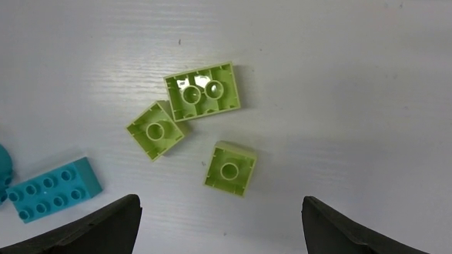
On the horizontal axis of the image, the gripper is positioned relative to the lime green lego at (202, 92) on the right.
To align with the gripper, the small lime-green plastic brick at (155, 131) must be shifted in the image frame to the right.
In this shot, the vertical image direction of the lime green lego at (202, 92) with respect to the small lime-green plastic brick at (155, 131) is up.
